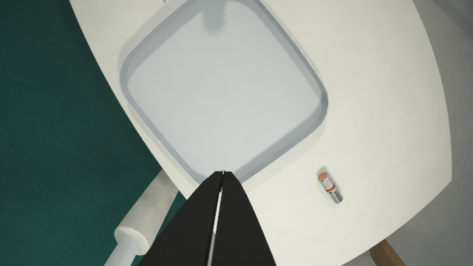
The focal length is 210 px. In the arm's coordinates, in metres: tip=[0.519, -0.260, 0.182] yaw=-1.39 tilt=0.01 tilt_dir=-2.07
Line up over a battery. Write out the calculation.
Battery: at (330, 188)
Spot straight below the gripper: (231, 121)
Gap right in the picture ≈ 0.178 m
Gap up in the picture ≈ -0.114 m
Picture right, in the arm's axes = (cos(yaw), sin(yaw)) = (cos(-1.39), sin(-1.39)) = (0.180, -0.984)
Picture up, in the arm's axes = (-sin(yaw), cos(yaw)) = (0.984, 0.180)
Move = gap right × picture right + gap up × picture up = 0.178 × (0.180, -0.984) + (-0.114) × (0.984, 0.180) = (-0.080, -0.196) m
New position = tip + move = (0.519, -0.260) + (-0.080, -0.196) = (0.439, -0.456) m
Length of the move = √((-0.080)² + (-0.196)²) = 0.212 m
Already lined up (within 0.02 m)? 0.212 ≥ 0.02, so no
